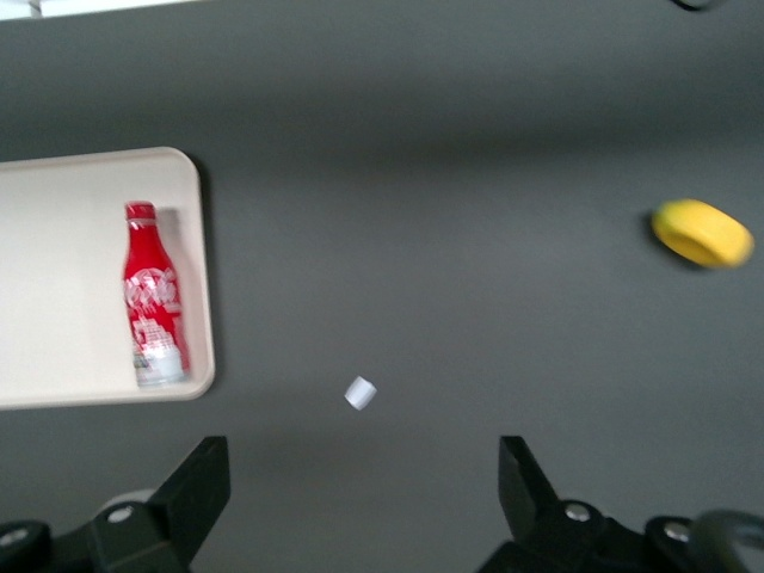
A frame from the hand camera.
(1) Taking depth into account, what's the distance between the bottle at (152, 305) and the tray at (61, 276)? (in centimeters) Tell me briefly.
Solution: The straight-line distance between the bottle at (152, 305) and the tray at (61, 276) is 14.1cm.
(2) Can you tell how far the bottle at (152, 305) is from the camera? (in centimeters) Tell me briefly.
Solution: Measured from the camera, the bottle at (152, 305) is 46.8cm away.
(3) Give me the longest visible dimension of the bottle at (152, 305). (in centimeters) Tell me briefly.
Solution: The longest visible dimension of the bottle at (152, 305) is 19.5cm.
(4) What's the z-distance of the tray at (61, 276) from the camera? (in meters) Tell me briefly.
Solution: The range from the camera to the tray at (61, 276) is 0.517m.
